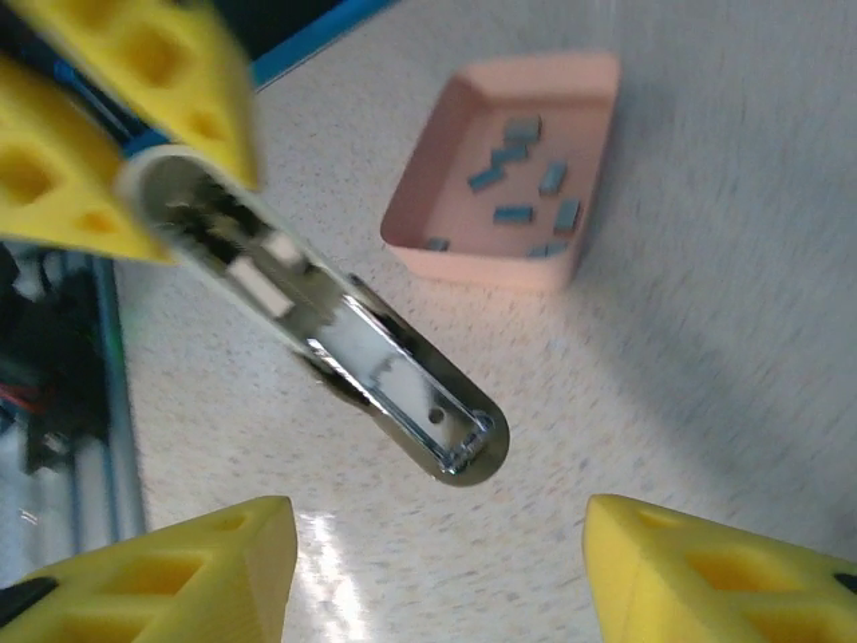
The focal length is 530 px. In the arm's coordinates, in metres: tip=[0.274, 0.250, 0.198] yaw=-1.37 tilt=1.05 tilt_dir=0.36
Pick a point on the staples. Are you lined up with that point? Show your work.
Staples: pixel (513, 213)
Where the gripper would land if it went straight down: (551, 608)
Gap right in the picture: about 0.006 m, ignoring height (the point only appears left of the landing spot because of the viewpoint)
Gap up in the picture: about 0.241 m
Picture right, in the arm's axes = (cos(yaw), sin(yaw)) = (cos(-1.37), sin(-1.37)) = (0.199, -0.980)
Picture up, in the arm's axes = (-sin(yaw), cos(yaw)) = (0.980, 0.199)
Move = gap right * picture right + gap up * picture up = 0.006 * (0.199, -0.980) + 0.241 * (0.980, 0.199) = (0.237, 0.042) m
Goal = tip + move = (0.274, 0.250) + (0.237, 0.042) = (0.511, 0.292) m
Distance to move = sqrt(0.237^2 + 0.042^2) = 0.241 m
Lined up (within 0.02 m)? 0.241 >= 0.02, so no
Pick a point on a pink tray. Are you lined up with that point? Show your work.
Pink tray: pixel (489, 261)
Where the gripper would land if it went straight down: (551, 608)
Gap right in the picture: about -0.009 m
Gap up in the picture: about 0.177 m
Picture right, in the arm's axes = (cos(yaw), sin(yaw)) = (cos(-1.37), sin(-1.37)) = (0.199, -0.980)
Picture up, in the arm's axes = (-sin(yaw), cos(yaw)) = (0.980, 0.199)
Move = gap right * picture right + gap up * picture up = -0.009 * (0.199, -0.980) + 0.177 * (0.980, 0.199) = (0.172, 0.044) m
Goal = tip + move = (0.274, 0.250) + (0.172, 0.044) = (0.446, 0.294) m
Distance to move = sqrt(0.172^2 + 0.044^2) = 0.178 m
Lined up (within 0.02 m)? 0.178 >= 0.02, so no
